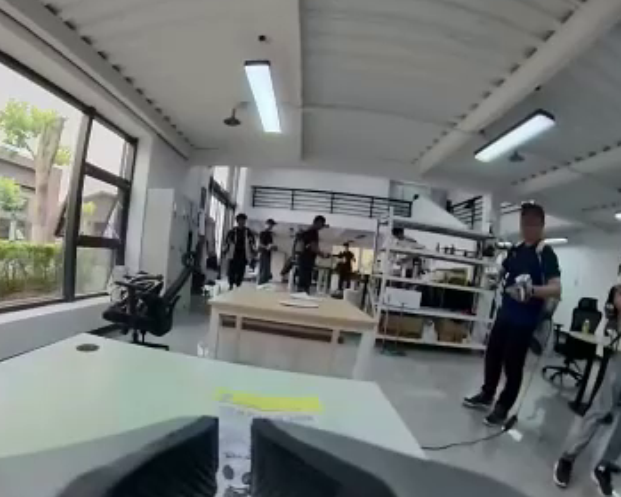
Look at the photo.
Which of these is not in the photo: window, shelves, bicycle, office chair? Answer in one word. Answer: Bicycle
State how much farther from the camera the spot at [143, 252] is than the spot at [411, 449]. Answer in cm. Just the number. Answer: 268
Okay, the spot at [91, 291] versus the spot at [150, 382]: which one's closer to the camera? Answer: spot at [150, 382]
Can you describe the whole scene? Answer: This is a large white room with long ceiling lights and big windows on the left looking out on greenery. There are tables in the foreground and middle, with a white shelving unit behind them. Several people stand in the back, and a person in a cap and dark clothes stands on the right.
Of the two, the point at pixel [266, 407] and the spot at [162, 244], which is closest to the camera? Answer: point at pixel [266, 407]
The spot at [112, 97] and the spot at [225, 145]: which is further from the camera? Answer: spot at [225, 145]
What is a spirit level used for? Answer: A spirit level is used to check whether a surface is perfectly horizontal or vertical.
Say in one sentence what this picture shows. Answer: It shows a bright indoor workspace with tables, metal shelves, office chairs and several people standing around.
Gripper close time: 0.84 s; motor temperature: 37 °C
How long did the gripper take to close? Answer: The gripper took 0.84 s to close.
